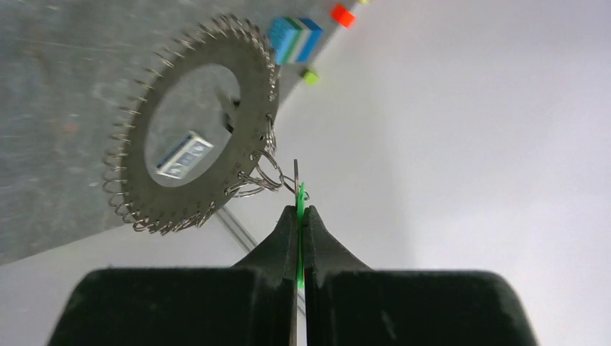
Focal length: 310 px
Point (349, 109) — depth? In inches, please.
~27.0 inches
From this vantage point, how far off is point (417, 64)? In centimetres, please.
~61.5 centimetres
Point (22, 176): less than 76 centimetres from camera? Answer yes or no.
Yes
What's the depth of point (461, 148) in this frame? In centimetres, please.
~60.9 centimetres
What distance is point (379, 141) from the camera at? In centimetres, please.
~67.1 centimetres
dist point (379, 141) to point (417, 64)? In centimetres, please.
~17.0 centimetres
